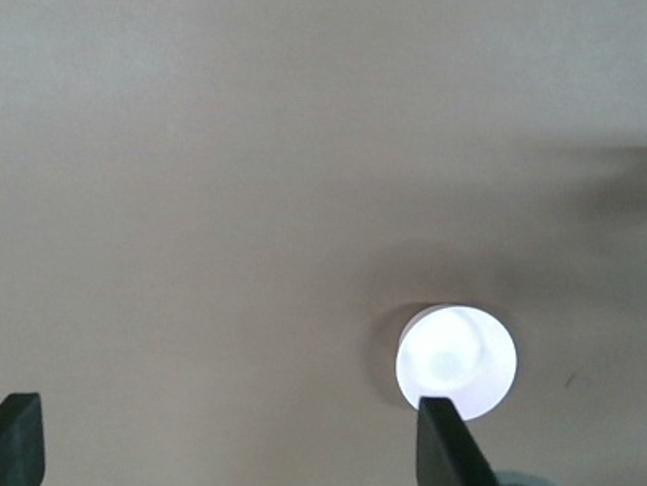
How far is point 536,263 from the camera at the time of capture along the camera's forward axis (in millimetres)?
676

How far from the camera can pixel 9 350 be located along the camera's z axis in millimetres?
645

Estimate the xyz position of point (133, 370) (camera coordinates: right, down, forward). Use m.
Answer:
(-0.199, 0.133, 0.662)

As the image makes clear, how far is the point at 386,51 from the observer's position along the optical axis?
0.61 metres

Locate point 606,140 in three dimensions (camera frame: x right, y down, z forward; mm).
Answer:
(282, -104, 655)

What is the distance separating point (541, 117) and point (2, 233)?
0.55m

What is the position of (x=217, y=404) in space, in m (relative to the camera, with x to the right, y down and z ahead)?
(-0.113, 0.170, 0.678)

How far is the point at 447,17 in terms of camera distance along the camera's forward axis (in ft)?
2.01

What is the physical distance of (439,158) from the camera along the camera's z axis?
0.64 m

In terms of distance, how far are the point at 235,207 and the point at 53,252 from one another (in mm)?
191

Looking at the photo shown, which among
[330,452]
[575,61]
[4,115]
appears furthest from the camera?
[330,452]

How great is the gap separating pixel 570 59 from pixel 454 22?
12.2 cm

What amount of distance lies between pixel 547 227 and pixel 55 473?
580mm

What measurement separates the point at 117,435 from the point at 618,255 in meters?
0.56

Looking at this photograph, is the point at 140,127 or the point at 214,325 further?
the point at 214,325

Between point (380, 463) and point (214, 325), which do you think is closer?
point (214, 325)

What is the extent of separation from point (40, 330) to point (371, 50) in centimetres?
44.1

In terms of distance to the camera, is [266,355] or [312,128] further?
[266,355]

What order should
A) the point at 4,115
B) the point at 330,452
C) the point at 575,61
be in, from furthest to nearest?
the point at 330,452
the point at 575,61
the point at 4,115

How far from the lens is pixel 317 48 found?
0.61 m

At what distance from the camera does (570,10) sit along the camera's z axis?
2.041 feet

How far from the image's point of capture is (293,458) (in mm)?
700

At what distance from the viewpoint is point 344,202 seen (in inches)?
25.35
